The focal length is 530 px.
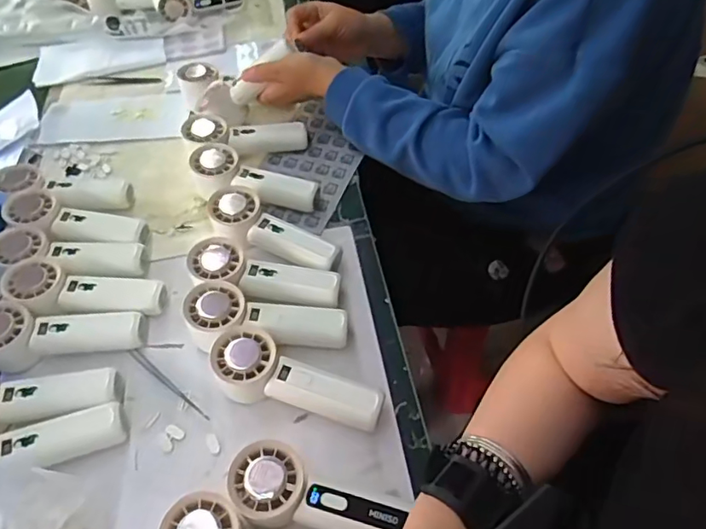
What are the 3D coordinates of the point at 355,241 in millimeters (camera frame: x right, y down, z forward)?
(3, -26, 615)

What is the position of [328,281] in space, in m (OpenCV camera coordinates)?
(-0.025, 0.018, 0.544)

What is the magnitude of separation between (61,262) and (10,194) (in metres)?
0.140

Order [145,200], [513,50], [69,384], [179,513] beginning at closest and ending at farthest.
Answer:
[179,513] < [69,384] < [513,50] < [145,200]

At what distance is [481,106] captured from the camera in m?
0.598

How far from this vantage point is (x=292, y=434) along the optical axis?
0.479 m

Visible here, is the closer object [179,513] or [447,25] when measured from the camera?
[179,513]

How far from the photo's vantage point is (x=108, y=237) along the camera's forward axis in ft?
2.026

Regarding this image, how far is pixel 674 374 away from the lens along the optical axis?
0.824 meters

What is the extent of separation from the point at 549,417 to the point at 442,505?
11.5 centimetres

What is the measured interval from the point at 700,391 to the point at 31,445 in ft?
2.925

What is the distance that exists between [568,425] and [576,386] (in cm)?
2.9

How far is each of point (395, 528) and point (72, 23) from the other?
97.8 cm

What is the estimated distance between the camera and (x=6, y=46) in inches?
39.20

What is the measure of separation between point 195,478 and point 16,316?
245mm

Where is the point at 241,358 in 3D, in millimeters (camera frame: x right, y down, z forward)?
(-98, 83, 471)

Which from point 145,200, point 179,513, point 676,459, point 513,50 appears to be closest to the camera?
point 179,513

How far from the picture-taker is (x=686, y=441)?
811mm

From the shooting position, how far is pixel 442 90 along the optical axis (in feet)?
2.295

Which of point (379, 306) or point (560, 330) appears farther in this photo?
point (379, 306)

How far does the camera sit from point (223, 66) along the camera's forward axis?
0.917 metres

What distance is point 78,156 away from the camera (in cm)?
75.0

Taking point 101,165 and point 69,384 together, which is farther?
point 101,165
